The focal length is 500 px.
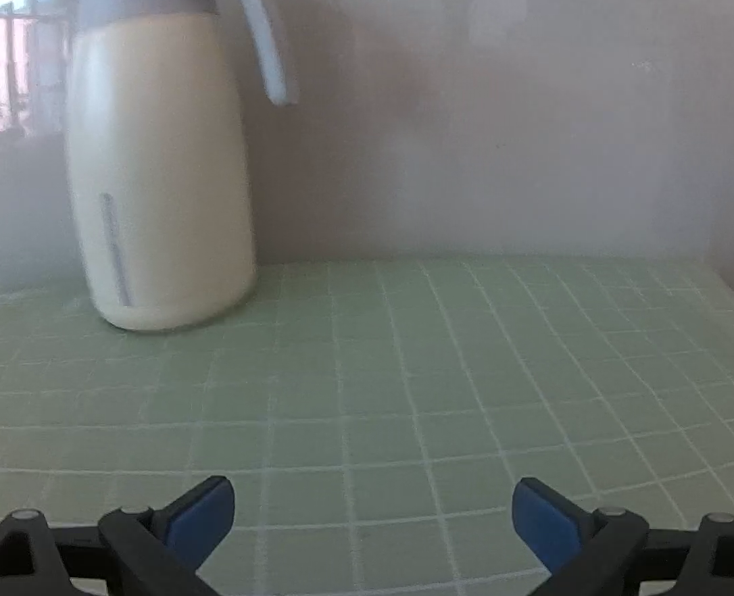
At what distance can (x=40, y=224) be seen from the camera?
0.41m

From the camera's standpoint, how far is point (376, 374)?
28.8 centimetres

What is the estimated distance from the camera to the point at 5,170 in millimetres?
387

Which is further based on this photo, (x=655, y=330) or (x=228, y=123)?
(x=655, y=330)

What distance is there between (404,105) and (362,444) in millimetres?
287

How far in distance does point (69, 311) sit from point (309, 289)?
20.1 centimetres

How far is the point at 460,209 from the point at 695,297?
0.780 ft

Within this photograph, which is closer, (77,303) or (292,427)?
(292,427)

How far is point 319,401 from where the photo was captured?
0.26 meters

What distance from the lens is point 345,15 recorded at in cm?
36.7

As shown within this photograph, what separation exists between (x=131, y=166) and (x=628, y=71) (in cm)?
42.0

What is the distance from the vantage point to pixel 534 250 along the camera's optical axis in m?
0.46

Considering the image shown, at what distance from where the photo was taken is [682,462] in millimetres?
214

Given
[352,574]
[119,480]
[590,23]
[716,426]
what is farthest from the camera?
[590,23]

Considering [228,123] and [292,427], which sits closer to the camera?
[292,427]

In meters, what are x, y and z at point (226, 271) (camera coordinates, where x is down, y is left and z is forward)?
(-0.019, 0.095, 0.335)

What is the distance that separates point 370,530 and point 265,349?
15.2cm

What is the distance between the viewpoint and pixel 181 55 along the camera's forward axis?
0.27 metres

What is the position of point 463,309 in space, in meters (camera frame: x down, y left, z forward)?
(0.007, -0.069, 0.361)

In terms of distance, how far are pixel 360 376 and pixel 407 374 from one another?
0.090 feet

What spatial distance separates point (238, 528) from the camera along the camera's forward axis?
0.19 meters

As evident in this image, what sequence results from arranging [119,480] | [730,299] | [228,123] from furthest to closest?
[730,299] → [228,123] → [119,480]

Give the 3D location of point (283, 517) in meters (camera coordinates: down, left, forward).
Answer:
(0.090, 0.035, 0.194)
